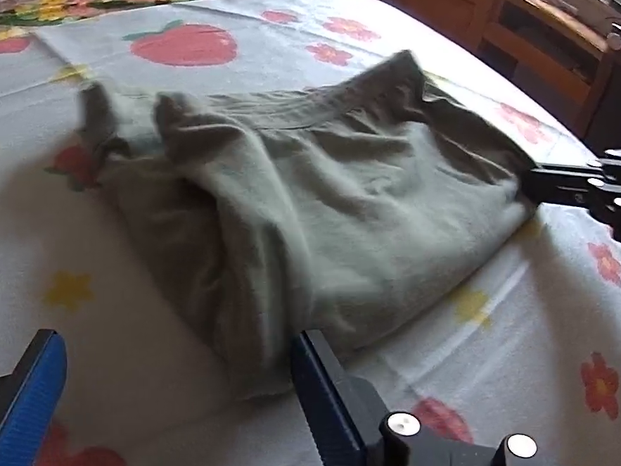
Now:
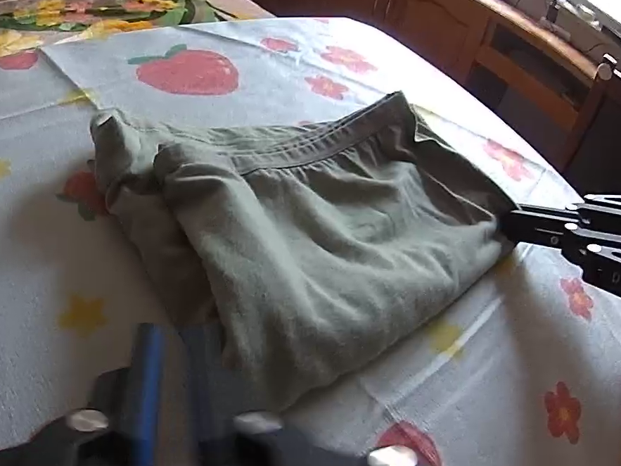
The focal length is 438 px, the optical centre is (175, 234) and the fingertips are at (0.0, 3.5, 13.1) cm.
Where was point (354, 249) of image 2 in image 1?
[367, 210]
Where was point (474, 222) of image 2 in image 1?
[494, 181]
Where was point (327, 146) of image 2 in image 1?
[332, 106]
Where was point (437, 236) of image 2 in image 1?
[455, 196]
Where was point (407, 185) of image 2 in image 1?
[420, 143]
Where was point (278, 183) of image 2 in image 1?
[281, 144]
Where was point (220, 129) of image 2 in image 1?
[218, 95]
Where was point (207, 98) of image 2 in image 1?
[203, 69]
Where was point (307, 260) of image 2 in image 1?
[316, 223]
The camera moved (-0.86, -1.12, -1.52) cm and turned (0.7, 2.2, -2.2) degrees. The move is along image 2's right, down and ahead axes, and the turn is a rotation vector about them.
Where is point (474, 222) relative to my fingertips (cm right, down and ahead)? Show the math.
Match in image 1: (494, 181)
Lens distortion: too large to triangulate
Depth by eye ≈ 19.8 cm
Right of the camera ≈ 16.3 cm
Down from the camera ≈ -0.7 cm
From the fingertips = (right, down, depth) - fingertips = (16.3, -0.7, 19.8) - (0.0, 3.5, 13.1) = (16.3, -4.2, 6.7) cm
Is that point where the fingertips would close? no
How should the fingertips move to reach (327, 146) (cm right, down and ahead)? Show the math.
Match in image 1: (332, 106)
Lens distortion: too large to triangulate
Depth by eye ≈ 21.9 cm
Right of the camera ≈ 8.1 cm
Down from the camera ≈ -4.7 cm
From the fingertips = (right, down, depth) - fingertips = (8.1, -4.7, 21.9) - (0.0, 3.5, 13.1) = (8.1, -8.2, 8.8) cm
Is that point where the fingertips would close? no
